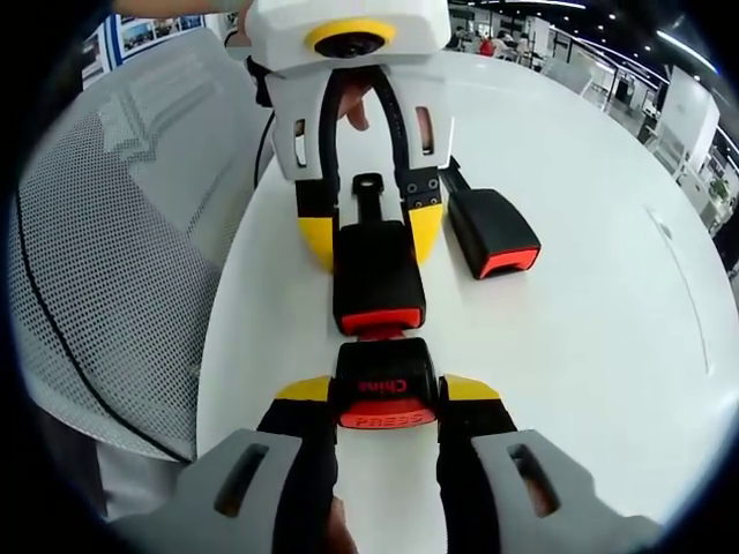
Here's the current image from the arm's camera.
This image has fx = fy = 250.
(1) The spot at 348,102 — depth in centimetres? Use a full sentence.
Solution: Relative to the camera, the spot at 348,102 sits at a depth of 12.7 cm.
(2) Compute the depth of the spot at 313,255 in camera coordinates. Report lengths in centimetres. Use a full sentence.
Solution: Judging by eye, the spot at 313,255 is 18.7 cm from the camera.
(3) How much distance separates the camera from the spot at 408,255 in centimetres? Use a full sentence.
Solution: The spot at 408,255 appears at a camera distance of 14.8 cm.
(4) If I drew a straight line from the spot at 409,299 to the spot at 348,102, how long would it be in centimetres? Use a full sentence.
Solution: Between the spot at 409,299 and the spot at 348,102, the distance is 12.8 cm.
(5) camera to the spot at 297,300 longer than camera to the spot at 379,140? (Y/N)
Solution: N
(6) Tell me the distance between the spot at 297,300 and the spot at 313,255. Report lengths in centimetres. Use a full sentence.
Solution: The real-world distance between the spot at 297,300 and the spot at 313,255 is approximately 4.0 cm.
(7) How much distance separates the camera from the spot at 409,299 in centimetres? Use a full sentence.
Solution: The spot at 409,299 has a depth from the camera of 13.1 cm.
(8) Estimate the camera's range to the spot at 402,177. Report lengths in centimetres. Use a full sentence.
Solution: The range from the camera to the spot at 402,177 is 13.1 cm.
